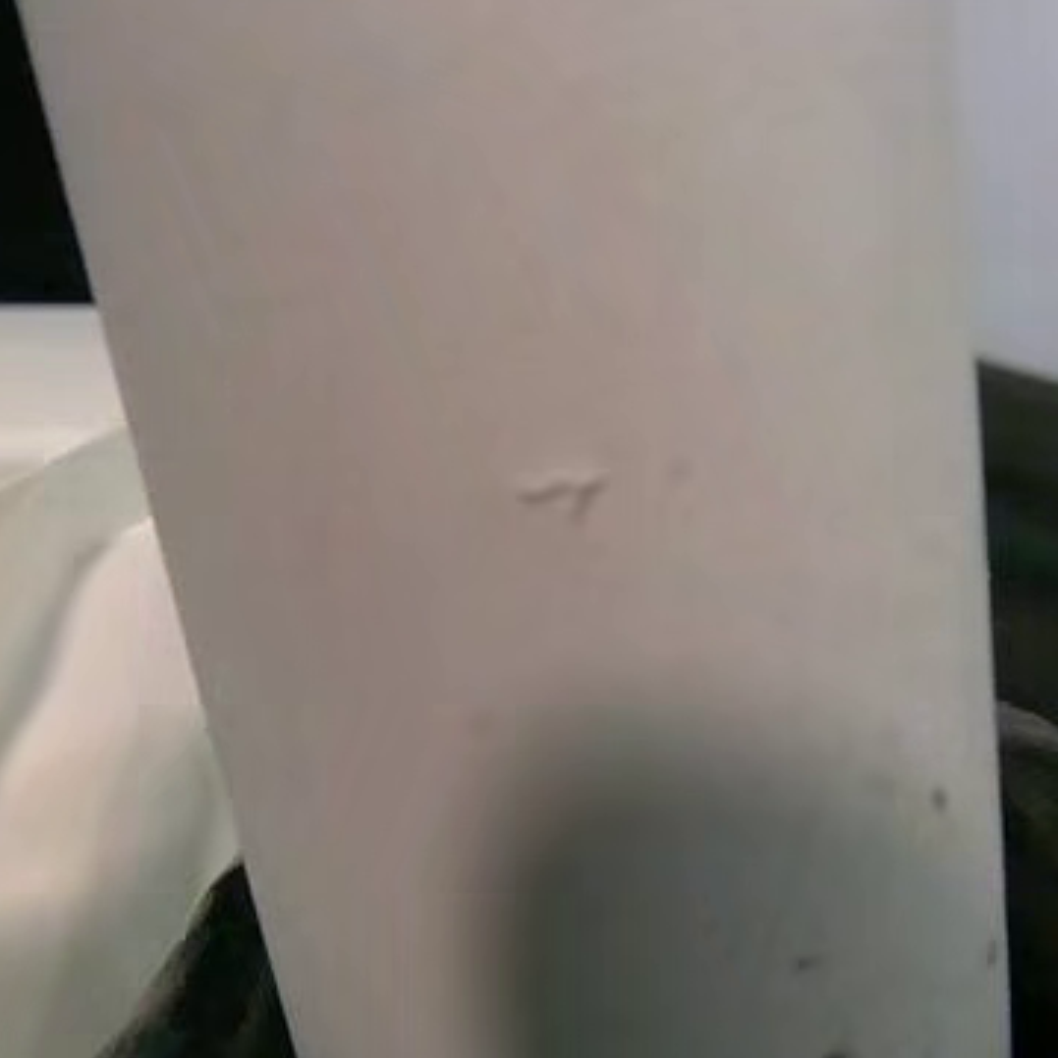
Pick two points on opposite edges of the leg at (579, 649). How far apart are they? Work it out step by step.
Actual span ~ 3.9 cm
Edge pixels: (199, 673), (987, 624)
Span in pixels = sqrt((987 - 199)**2 + (673 - 624)**2) = 790 px
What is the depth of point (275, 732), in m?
0.057
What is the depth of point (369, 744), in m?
0.055
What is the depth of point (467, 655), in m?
0.053
